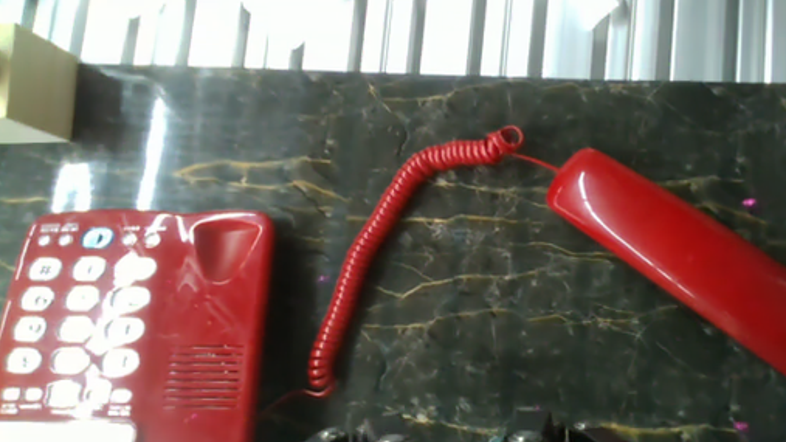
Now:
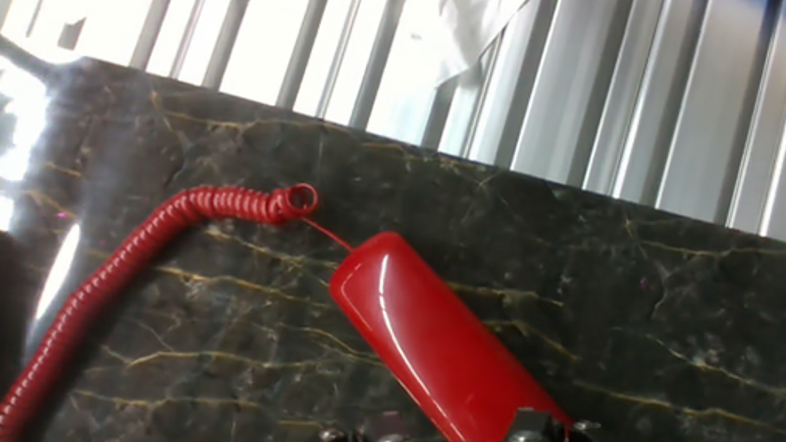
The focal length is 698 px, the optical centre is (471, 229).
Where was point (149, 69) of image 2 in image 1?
[363, 69]
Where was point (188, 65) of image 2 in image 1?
[391, 59]
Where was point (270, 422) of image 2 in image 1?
[521, 321]
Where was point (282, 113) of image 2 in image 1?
[473, 80]
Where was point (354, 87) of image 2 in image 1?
[525, 45]
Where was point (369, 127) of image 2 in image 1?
[545, 74]
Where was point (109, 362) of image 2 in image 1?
[385, 299]
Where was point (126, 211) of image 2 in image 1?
[371, 182]
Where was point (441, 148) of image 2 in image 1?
[607, 76]
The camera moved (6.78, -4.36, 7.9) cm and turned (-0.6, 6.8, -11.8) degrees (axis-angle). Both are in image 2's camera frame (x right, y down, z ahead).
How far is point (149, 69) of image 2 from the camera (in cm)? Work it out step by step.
Match in image 1: (363, 69)
Lens distortion: small
Without the rotation = (363, 69) rotated by (0.6, -6.8, 11.8) degrees = (314, 30)
Disparity in x = 314 - 149 = 165 px
Pixels from centre = 314 - 471 = -157 px
Depth = (focal length × move right - pixels from centre × move ahead) / disparity = (698 × 6.78 - (-157) × 7.9) / 165 = (4732.44 - (-1240.3)) / 165 = 5972.74 / 165 = 36.2 cm
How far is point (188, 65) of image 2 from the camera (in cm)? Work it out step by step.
Match in image 1: (391, 59)
Lens distortion: small
Without the rotation = (391, 59) rotated by (0.6, -6.8, 11.8) degrees = (344, 26)
Disparity in x = 344 - 188 = 156 px
Pixels from centre = 344 - 471 = -127 px
Depth = (focal length × move right - pixels from centre × move ahead) / disparity = (698 × 6.78 - (-127) × 7.9) / 156 = (4732.44 - (-1003.3)) / 156 = 5735.74 / 156 = 36.8 cm
